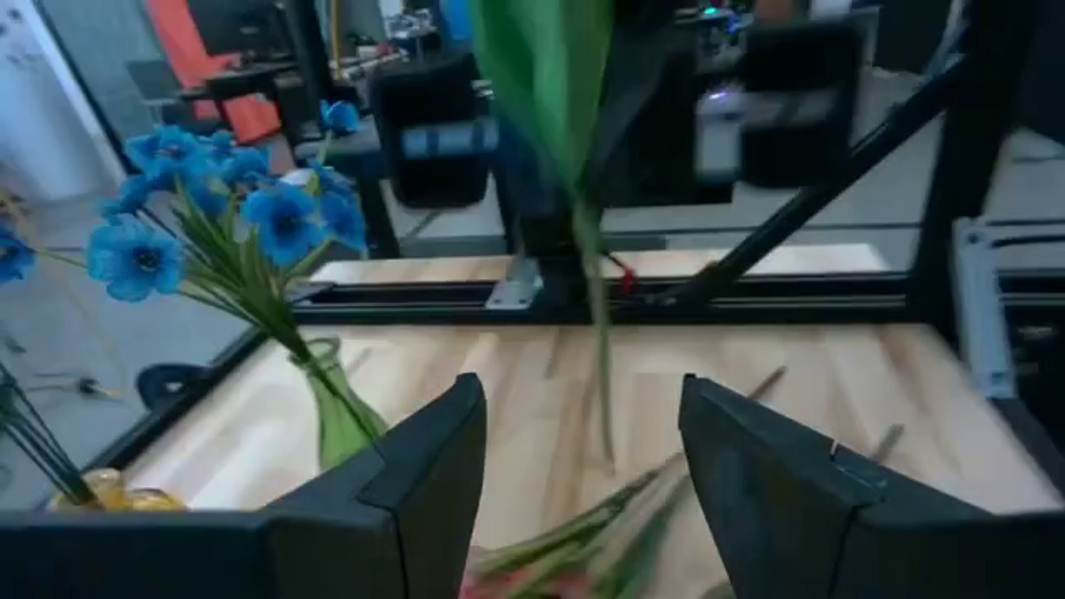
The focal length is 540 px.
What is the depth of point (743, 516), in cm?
8.1
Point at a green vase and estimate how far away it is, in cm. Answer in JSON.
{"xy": [353, 425], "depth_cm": 40.4}
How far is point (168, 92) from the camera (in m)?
4.57
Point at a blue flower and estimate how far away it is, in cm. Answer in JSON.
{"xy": [135, 257], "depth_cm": 22.3}
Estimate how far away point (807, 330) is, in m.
0.53
